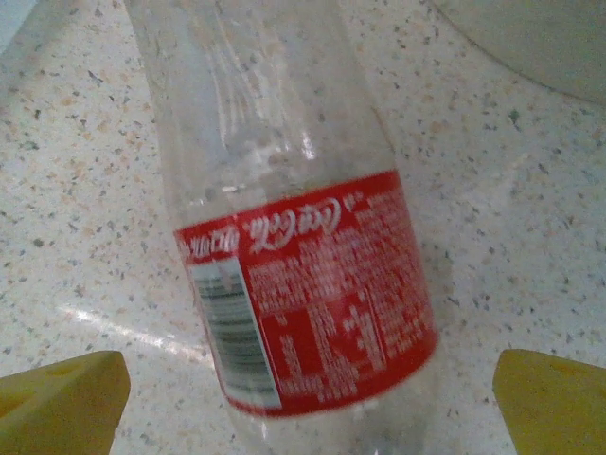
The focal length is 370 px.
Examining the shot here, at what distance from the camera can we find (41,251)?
0.14m

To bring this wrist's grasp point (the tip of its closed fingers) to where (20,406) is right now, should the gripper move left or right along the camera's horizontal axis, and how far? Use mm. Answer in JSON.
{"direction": "left", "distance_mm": 52}

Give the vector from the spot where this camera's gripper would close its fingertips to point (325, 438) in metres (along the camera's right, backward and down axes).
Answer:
(0.007, -0.050, 0.046)

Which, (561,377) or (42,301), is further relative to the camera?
(42,301)

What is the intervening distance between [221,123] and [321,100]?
0.04 m

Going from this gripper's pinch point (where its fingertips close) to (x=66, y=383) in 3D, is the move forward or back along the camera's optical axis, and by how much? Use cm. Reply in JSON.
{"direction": "back", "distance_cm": 2.1}

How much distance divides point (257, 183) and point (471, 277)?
0.09 meters

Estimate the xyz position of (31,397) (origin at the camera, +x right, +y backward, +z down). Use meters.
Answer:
(-0.050, -0.067, 0.030)

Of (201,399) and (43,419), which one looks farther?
(201,399)

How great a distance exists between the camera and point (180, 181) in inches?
5.34

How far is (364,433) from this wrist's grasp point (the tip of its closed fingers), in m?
0.07

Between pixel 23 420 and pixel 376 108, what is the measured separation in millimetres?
124

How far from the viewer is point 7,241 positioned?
0.14 metres

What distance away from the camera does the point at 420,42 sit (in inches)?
4.97

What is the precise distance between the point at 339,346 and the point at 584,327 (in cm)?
11.1

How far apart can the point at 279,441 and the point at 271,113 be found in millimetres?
125

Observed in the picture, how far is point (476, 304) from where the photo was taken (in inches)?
5.31

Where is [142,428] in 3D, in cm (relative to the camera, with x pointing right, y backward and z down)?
(-6.5, -14.7, 7.9)

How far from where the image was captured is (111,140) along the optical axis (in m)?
0.14

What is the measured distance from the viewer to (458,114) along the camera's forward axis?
12.8 cm

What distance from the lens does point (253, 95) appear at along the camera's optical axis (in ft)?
0.43

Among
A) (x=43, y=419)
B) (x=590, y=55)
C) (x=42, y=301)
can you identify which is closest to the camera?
(x=43, y=419)

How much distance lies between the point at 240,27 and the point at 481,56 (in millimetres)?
84

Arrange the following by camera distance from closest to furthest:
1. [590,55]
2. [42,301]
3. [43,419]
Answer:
[43,419] → [590,55] → [42,301]

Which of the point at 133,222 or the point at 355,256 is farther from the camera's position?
the point at 133,222

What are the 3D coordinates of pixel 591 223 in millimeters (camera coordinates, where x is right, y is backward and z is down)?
(101, -130, -3)

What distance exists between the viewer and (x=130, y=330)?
0.469ft
